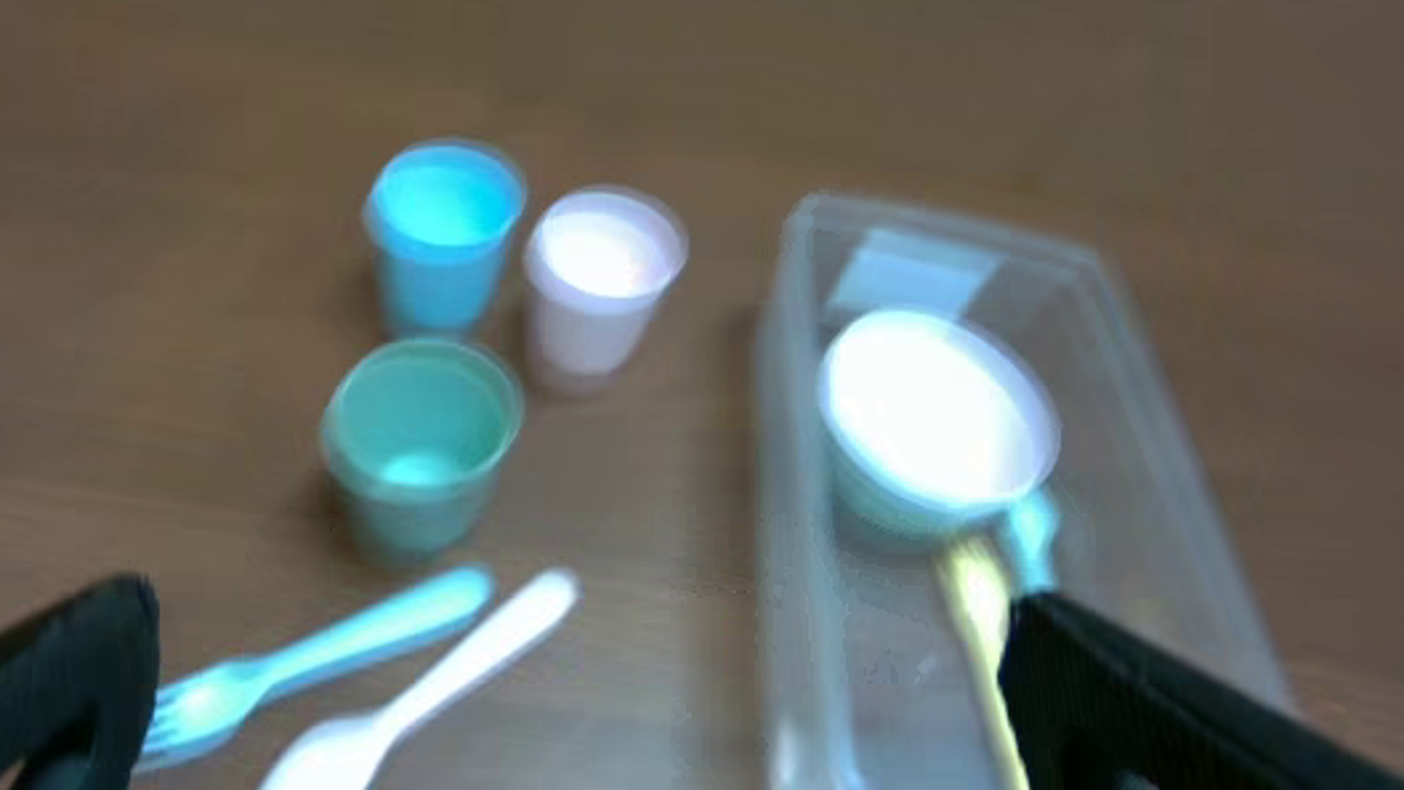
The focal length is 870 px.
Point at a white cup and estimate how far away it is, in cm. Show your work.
Position in the image: (604, 248)
Opposite edges: (527, 250), (647, 320)
Span in the image = √((647 - 527)² + (320 - 250)²) = 139 px
Actual span ≈ 7.1 cm
Depth = focal length × actual span / span in the image = 870 × 7.1 / 139 = 44.4 cm
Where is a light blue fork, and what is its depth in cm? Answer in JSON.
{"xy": [203, 706], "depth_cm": 35.0}
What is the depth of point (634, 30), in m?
0.627
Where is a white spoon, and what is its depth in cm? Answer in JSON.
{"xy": [546, 599], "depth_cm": 40.6}
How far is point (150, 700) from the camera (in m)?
0.095
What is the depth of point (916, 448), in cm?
42.9
